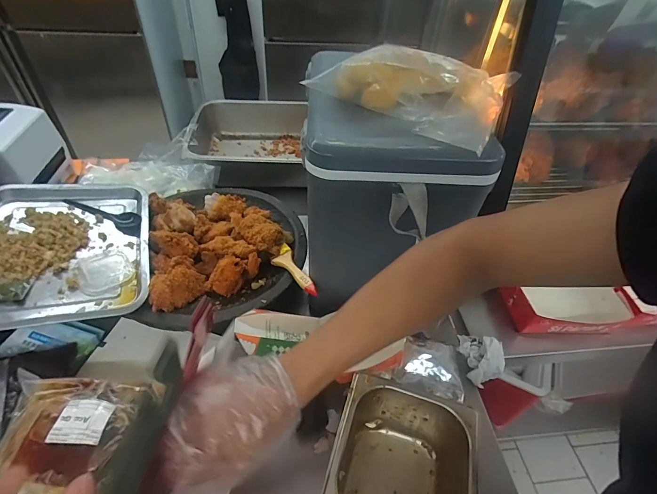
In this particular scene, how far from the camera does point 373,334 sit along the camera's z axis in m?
0.350

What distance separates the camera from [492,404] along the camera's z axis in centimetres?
112.5

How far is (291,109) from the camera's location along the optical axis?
1032 mm

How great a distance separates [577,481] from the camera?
47.84 inches

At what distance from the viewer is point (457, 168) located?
0.420m

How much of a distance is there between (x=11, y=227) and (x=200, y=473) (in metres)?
0.546

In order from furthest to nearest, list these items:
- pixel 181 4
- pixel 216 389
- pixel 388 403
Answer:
1. pixel 181 4
2. pixel 388 403
3. pixel 216 389

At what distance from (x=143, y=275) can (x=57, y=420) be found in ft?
0.718

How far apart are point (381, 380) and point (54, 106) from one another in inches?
83.83

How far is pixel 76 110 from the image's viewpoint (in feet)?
5.976

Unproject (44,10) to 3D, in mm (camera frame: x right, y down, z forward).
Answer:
(-1180, -984, 1483)

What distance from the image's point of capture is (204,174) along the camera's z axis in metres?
0.763

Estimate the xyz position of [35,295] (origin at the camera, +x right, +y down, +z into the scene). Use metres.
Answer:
(-0.435, 0.072, 0.529)

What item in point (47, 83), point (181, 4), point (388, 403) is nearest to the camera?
point (388, 403)

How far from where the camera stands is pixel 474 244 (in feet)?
1.090

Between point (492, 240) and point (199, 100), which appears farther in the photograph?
point (199, 100)

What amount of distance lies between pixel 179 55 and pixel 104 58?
0.701 meters

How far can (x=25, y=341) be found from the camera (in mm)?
543

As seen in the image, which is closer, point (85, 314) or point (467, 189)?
point (467, 189)

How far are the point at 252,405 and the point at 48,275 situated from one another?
0.440 m

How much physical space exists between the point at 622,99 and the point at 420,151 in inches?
16.57

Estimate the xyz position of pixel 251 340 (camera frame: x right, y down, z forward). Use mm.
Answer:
(-104, 125, 478)

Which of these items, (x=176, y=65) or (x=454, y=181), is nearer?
(x=454, y=181)
